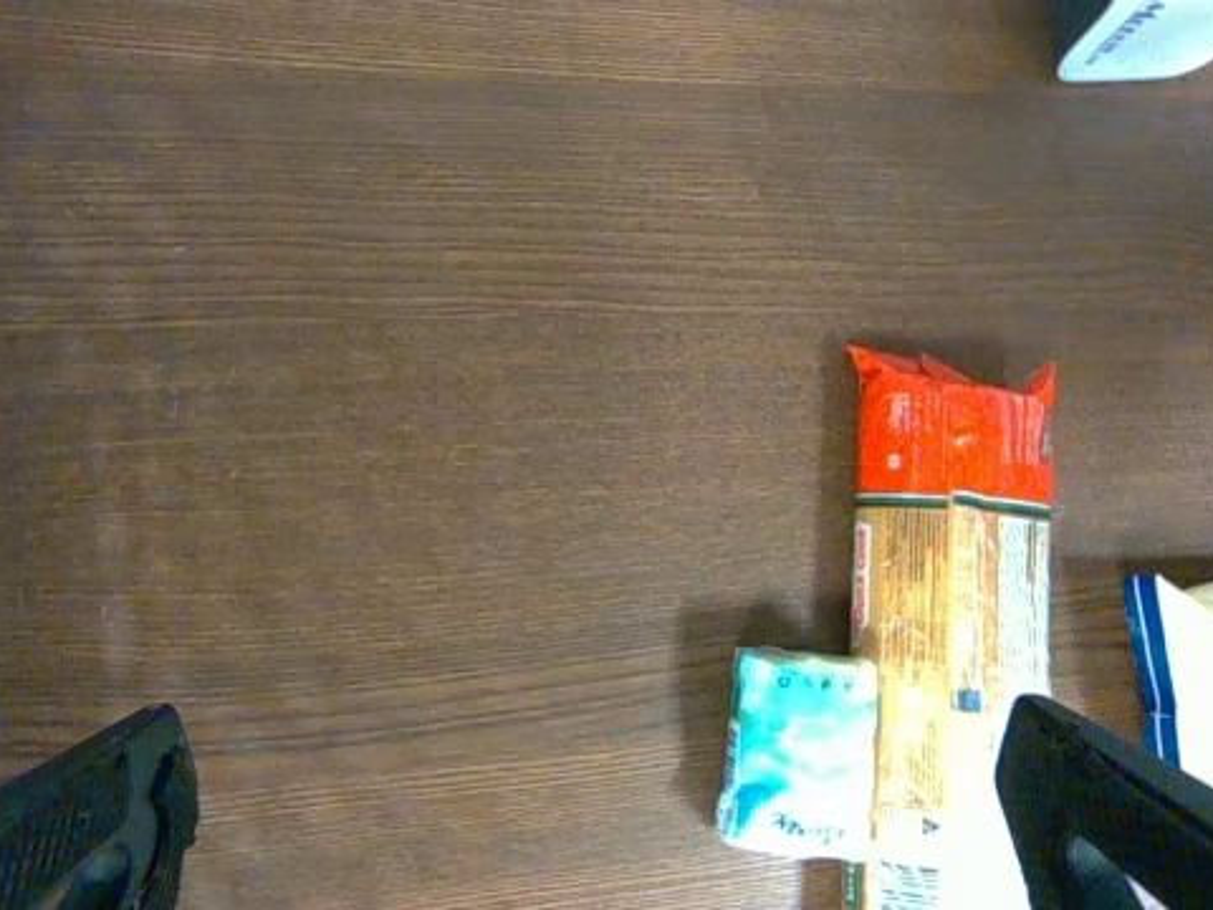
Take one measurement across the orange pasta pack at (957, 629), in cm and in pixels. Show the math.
Real span ≈ 7.7 cm
Edges: (853, 628), (1048, 630)
Span in the image = √((1048 − 853)² + (630 − 628)²) = 195 px
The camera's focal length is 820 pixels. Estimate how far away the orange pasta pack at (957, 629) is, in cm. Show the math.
Distance = focal length × real span ÷ span in the image = 820 × 7.7 ÷ 195 = 32.4 cm
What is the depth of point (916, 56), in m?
0.39
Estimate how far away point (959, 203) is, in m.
0.39
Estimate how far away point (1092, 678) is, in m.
0.37
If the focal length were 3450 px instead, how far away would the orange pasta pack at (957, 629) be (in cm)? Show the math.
Distance = focal length × real span ÷ span in the image = 3450 × 7.7 ÷ 195 = 136.2 cm
